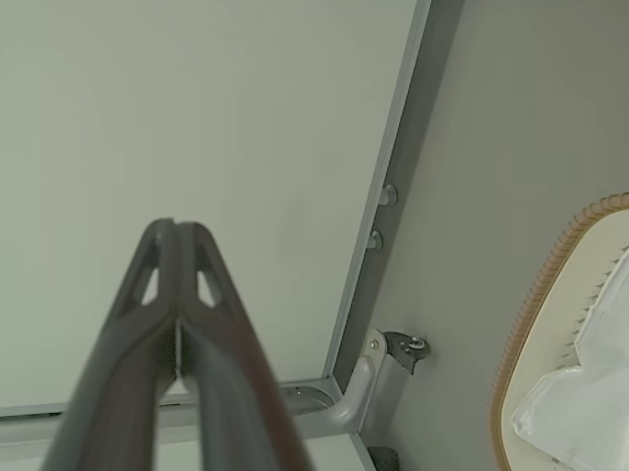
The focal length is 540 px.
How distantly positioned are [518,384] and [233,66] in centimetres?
45.8

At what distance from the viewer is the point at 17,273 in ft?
2.408

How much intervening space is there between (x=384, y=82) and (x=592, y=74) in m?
0.242

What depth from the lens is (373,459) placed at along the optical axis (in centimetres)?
101.0

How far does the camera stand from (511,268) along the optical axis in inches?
28.94

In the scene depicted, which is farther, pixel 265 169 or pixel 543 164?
pixel 265 169

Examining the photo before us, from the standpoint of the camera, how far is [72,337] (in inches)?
32.81

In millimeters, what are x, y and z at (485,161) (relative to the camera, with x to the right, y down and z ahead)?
(208, -95, 762)

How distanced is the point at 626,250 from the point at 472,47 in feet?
1.273

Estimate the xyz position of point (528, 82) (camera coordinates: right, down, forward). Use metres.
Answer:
(0.234, -0.174, 0.684)

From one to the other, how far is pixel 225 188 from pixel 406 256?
1.070 ft

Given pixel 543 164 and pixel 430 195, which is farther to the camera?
pixel 430 195

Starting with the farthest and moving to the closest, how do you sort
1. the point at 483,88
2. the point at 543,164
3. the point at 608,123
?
the point at 483,88 → the point at 543,164 → the point at 608,123

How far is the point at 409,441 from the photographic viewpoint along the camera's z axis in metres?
0.981

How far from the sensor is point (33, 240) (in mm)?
714

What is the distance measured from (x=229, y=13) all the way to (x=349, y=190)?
33.0 centimetres

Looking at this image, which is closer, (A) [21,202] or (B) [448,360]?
(A) [21,202]

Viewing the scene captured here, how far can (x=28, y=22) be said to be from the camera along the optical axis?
1.832 ft

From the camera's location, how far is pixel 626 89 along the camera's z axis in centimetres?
57.7

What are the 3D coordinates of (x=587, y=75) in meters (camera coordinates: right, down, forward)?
(0.263, -0.161, 0.612)

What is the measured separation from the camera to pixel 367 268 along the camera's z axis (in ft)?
3.498

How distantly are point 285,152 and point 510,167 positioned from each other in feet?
0.898

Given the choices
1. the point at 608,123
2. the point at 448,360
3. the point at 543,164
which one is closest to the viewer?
the point at 608,123
